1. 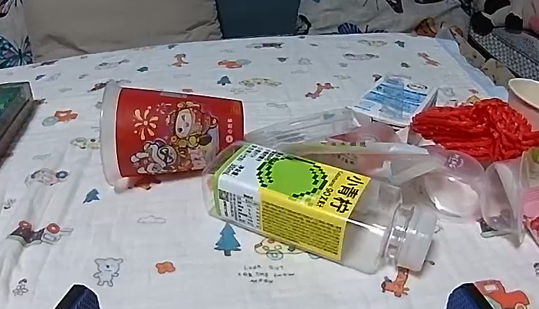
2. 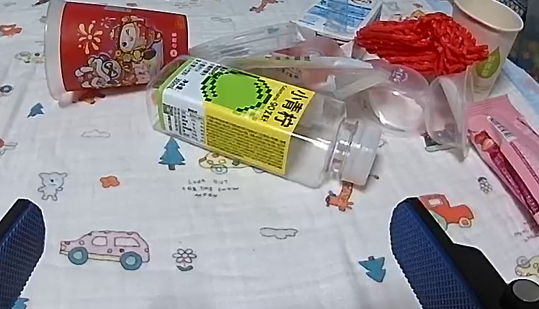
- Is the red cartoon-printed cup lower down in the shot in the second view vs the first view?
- No.
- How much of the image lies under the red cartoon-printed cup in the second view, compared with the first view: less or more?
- More.
